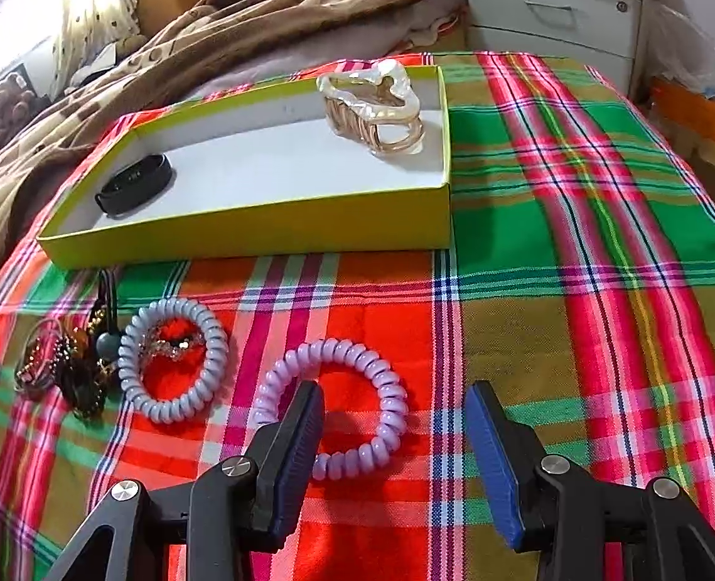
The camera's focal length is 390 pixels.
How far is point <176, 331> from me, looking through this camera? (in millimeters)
163 millimeters from the camera.

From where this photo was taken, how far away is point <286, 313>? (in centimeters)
About 16.2 centimeters from the camera.

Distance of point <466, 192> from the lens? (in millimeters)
189 millimeters, roughly.

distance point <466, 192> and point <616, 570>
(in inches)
approx 7.0 inches

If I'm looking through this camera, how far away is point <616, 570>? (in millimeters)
Around 72 millimeters.

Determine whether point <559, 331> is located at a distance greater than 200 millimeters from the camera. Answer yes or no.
No

